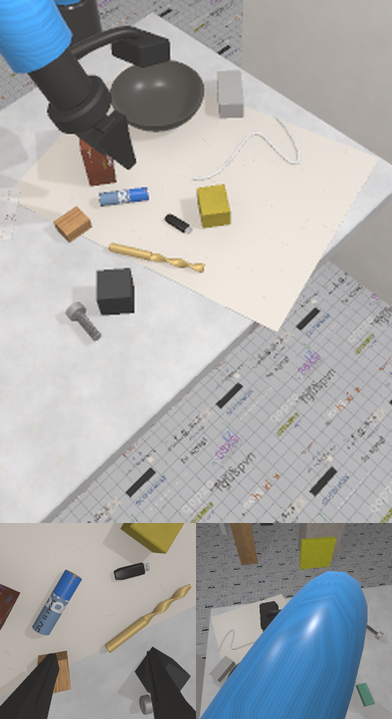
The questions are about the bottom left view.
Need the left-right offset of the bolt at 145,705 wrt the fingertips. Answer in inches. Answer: 1.7 in right or so.
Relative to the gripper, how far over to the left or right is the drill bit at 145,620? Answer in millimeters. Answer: 41 mm right.
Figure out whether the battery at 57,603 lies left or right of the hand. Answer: Left for the battery at 57,603.
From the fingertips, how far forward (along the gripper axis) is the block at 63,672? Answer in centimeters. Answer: Roughly 6.4 cm ahead of the tips.
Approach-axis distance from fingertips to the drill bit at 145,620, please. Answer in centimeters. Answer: Around 10.8 cm forward.
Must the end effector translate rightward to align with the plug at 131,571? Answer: yes
